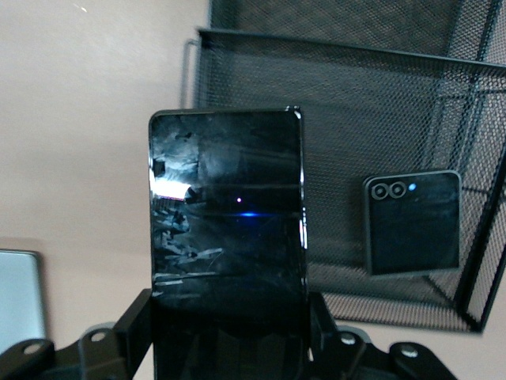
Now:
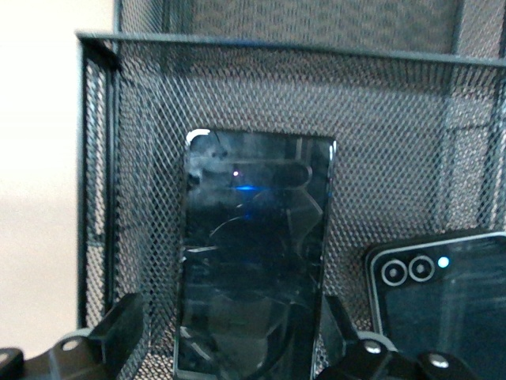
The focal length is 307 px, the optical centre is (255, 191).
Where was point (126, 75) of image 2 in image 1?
[213, 52]
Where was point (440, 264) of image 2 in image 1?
[410, 188]
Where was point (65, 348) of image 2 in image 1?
on the gripper
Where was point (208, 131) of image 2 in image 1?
moved
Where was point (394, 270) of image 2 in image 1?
[380, 189]
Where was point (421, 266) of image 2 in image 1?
[397, 188]
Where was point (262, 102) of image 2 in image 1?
[294, 68]
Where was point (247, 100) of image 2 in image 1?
[282, 66]
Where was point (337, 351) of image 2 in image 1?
on the gripper
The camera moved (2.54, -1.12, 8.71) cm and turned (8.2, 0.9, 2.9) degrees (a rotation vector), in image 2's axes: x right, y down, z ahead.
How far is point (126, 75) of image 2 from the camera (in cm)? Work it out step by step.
Same point in image 1: (213, 52)
Lens distortion: small
With the camera's turn undone = (213, 52) rotated by (-8.2, -0.9, -2.9) degrees = (205, 104)
Parallax in x = 205 - 126 = 79 px
Pixels from centre = 205 - 255 = -50 px
Depth = (focal length · move right - pixels from centre · move ahead) / parallax = (307 · 2.54 - (-50) · 8.71) / 79 = (779.78 - (-435.5)) / 79 = 1215.28 / 79 = 15.4 cm
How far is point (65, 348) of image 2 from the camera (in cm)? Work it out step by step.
Same point in image 1: it moves with the camera, so can't triangulate
Depth ≈ 10.2 cm
